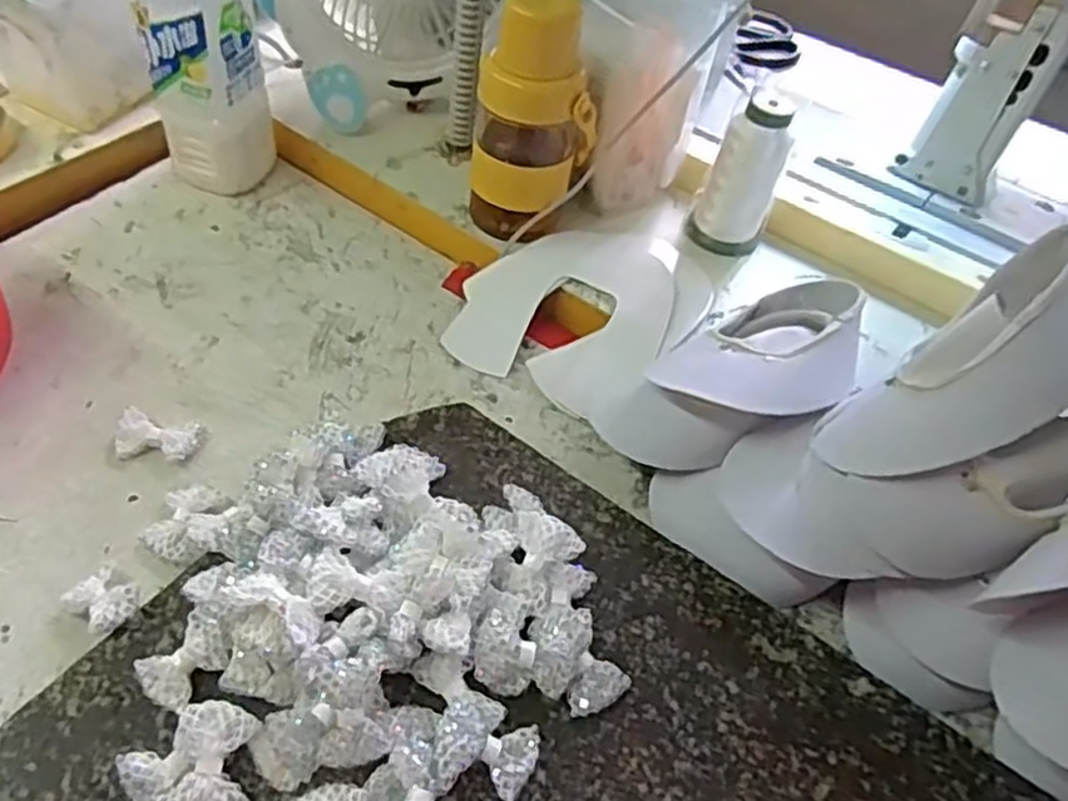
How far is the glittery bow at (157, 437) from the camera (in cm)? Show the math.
Edge pixels: (116, 425), (201, 446)
Actual size ≈ 6.0 cm
Size in pixels = √((201 − 116)² + (446 − 425)²) = 88 px
Focal length ≈ 810 px
Distance from the camera = focal length × actual size ÷ size in pixels = 810 × 6.0 ÷ 88 = 55.2 cm
